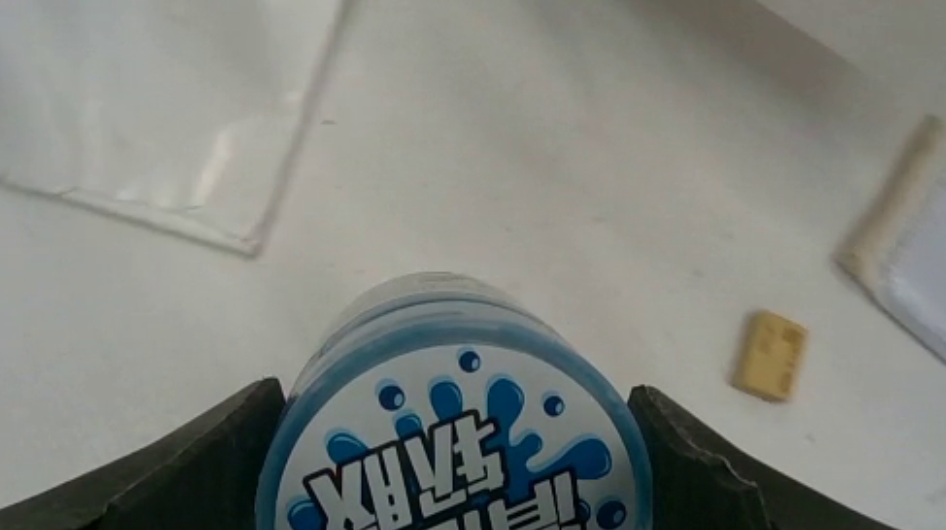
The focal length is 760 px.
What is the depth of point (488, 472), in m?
0.118
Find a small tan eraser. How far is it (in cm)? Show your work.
Location: (768, 367)
Endpoints: (758, 397), (781, 317)
Span in pixels = √((781 - 758)² + (397 - 317)²) = 83 px
Physical span ≈ 3.5 cm
Depth = focal length · physical span / span in pixels = 760 · 3.5 / 83 = 32.0 cm
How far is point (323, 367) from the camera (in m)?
0.117
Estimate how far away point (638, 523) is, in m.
0.122
